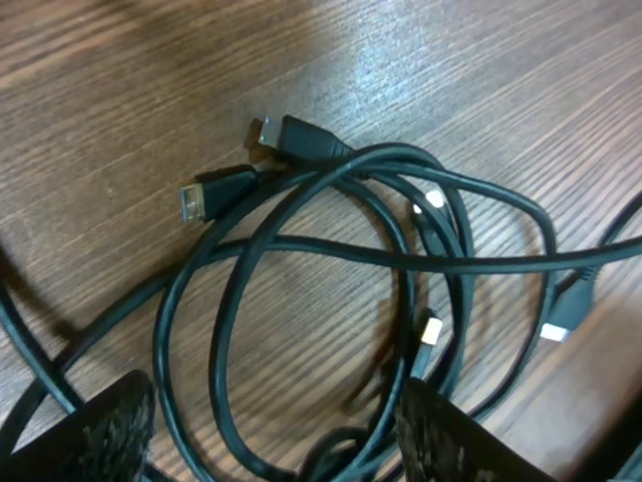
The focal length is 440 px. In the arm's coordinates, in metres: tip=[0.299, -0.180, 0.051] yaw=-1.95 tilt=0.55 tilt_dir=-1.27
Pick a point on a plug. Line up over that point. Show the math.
Plug: at (220, 188)
Where the gripper would land: (199, 315)
Gap right in the picture ≈ 0.005 m
Gap up in the picture ≈ 0.045 m
Picture right, in the arm's axes = (cos(yaw), sin(yaw)) = (cos(-1.95), sin(-1.95)) = (-0.370, -0.929)
Picture up, in the arm's axes = (-sin(yaw), cos(yaw)) = (0.929, -0.370)
Move = gap right × picture right + gap up × picture up = 0.005 × (-0.370, -0.929) + 0.045 × (0.929, -0.370) = (0.040, -0.021) m
New position = tip + move = (0.299, -0.180) + (0.040, -0.021) = (0.339, -0.201) m
Distance to move = √(0.040² + (-0.021)²) = 0.045 m
Lined up before the move (within 0.02 m)? 0.045 ≥ 0.02, so no
